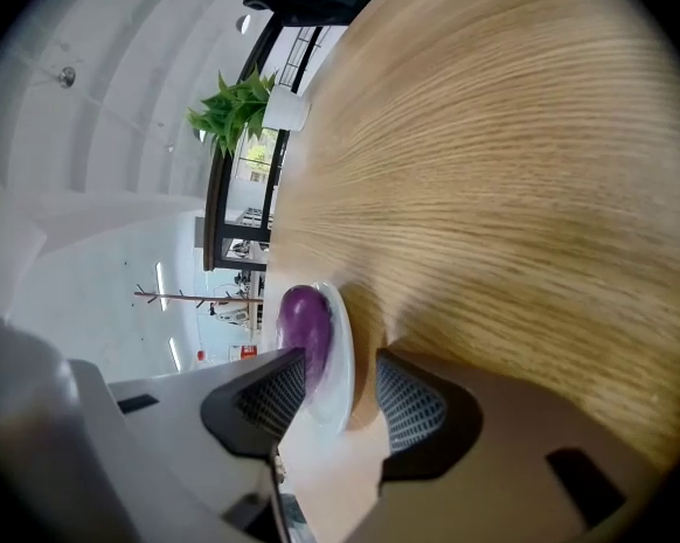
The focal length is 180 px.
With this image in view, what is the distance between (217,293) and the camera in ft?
15.624

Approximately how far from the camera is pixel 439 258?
8.0 centimetres

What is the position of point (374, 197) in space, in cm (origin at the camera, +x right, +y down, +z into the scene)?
(2.6, -5.5, 12.5)

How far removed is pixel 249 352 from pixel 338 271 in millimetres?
542

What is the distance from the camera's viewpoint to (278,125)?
1.102 feet

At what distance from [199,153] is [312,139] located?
6.326 meters

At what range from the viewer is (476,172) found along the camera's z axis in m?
0.061

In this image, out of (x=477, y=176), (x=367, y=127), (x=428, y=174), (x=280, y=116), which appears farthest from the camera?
(x=280, y=116)

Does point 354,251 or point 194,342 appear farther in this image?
point 194,342

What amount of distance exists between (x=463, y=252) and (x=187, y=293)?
627.8 cm

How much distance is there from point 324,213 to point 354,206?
6.8 cm

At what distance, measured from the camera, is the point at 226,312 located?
1.850m

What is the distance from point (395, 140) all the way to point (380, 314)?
0.400 feet

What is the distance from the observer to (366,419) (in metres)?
0.115

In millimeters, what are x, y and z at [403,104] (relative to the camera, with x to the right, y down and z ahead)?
(47, -121, 94)

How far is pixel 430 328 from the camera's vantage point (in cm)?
8.2

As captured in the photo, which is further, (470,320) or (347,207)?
(347,207)

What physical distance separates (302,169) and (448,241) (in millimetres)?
335

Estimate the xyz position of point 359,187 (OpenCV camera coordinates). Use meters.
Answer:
(0.017, -0.072, 0.142)

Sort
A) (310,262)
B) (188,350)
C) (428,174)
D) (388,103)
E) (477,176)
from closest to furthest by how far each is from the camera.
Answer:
(477,176) → (428,174) → (388,103) → (310,262) → (188,350)

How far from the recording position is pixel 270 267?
0.572 m

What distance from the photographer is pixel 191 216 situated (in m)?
3.774

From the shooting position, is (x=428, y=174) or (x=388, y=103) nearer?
(x=428, y=174)
